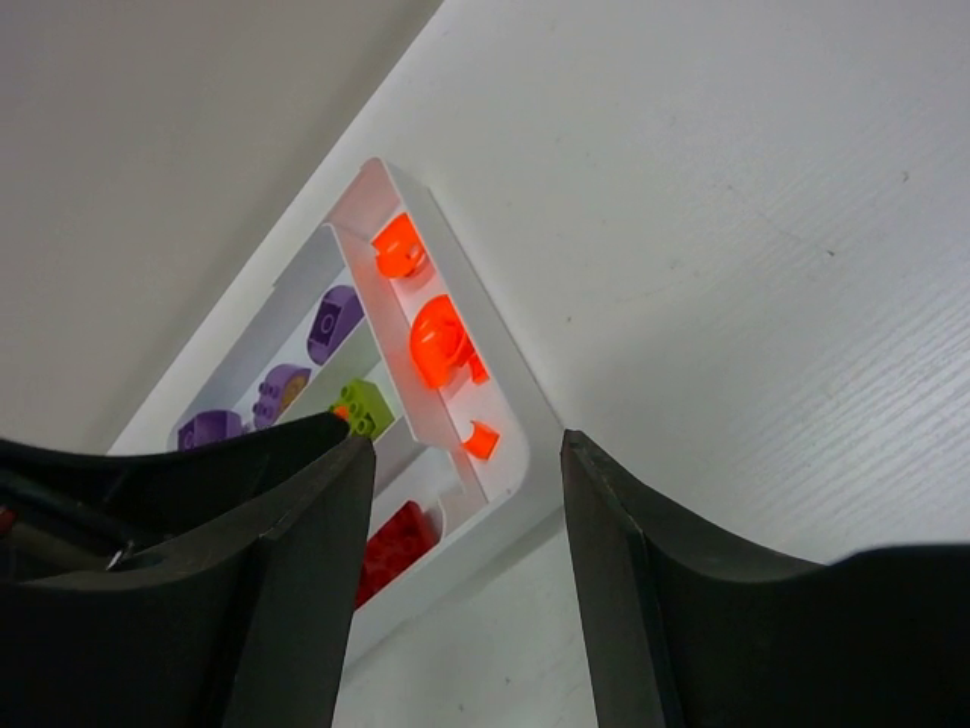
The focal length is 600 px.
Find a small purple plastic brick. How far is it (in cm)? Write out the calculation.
Location: (284, 382)
Edges: (253, 419), (298, 365)
Size in pixels = √((298 − 253)² + (419 − 365)²) = 70 px
Real size ≈ 5.4 cm
Depth = focal length × real size ÷ size in pixels = 600 × 5.4 ÷ 70 = 46.3 cm
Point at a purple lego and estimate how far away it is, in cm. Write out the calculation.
Location: (214, 425)
Edges: (177, 435), (240, 419)
Size in pixels = √((240 − 177)² + (435 − 419)²) = 65 px
Real size ≈ 5.3 cm
Depth = focal length × real size ÷ size in pixels = 600 × 5.3 ÷ 65 = 48.9 cm
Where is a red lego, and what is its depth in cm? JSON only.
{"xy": [405, 537], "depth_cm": 31.4}
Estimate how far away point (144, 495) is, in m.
0.20
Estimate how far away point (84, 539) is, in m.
0.18
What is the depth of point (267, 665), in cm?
7.8
